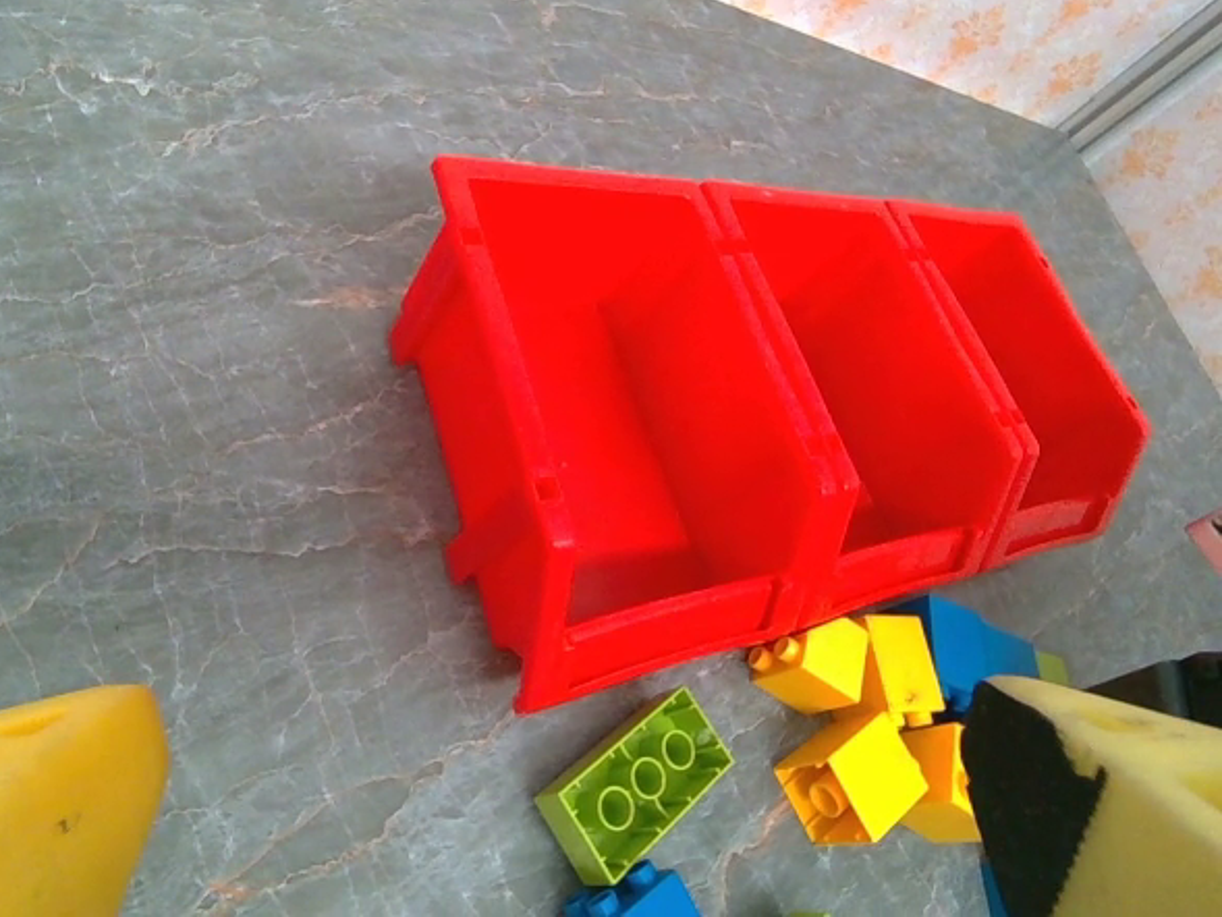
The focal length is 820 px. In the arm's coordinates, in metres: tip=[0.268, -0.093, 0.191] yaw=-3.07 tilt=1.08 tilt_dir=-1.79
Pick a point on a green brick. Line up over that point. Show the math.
Green brick: at (633, 787)
Going straight down, the gripper lands at: (264, 838)
Gap right in the picture ≈ 0.109 m
Gap up in the picture ≈ 0.018 m
Picture right, in the arm's axes = (cos(yaw), sin(yaw)) = (cos(-3.07), sin(-3.07)) = (-0.997, -0.072)
Picture up, in the arm's axes = (-sin(yaw), cos(yaw)) = (0.072, -0.997)
Move = gap right * picture right + gap up * picture up = 0.109 * (-0.997, -0.072) + 0.018 * (0.072, -0.997) = (-0.107, -0.026) m
Target = tip + move = (0.268, -0.093) + (-0.107, -0.026) = (0.161, -0.119) m
Distance to move = sqrt((-0.107)^2 + (-0.026)^2) = 0.110 m
Lined up already (within 0.02 m)? 0.110 >= 0.02, so no
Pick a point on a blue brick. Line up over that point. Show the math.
Blue brick: at (648, 880)
Going straight down, the gripper lands at: (264, 838)
Gap right in the picture ≈ 0.111 m
Gap up in the picture ≈ -0.009 m
Picture right, in the arm's axes = (cos(yaw), sin(yaw)) = (cos(-3.07), sin(-3.07)) = (-0.997, -0.072)
Picture up, in the arm's axes = (-sin(yaw), cos(yaw)) = (0.072, -0.997)
Move = gap right * picture right + gap up * picture up = 0.111 * (-0.997, -0.072) + (-0.009) * (0.072, -0.997) = (-0.111, 0.001) m
Target = tip + move = (0.268, -0.093) + (-0.111, 0.001) = (0.157, -0.092) m
Distance to move = sqrt((-0.111)^2 + 0.001^2) = 0.111 m
Lined up already (within 0.02 m)? 0.111 >= 0.02, so no
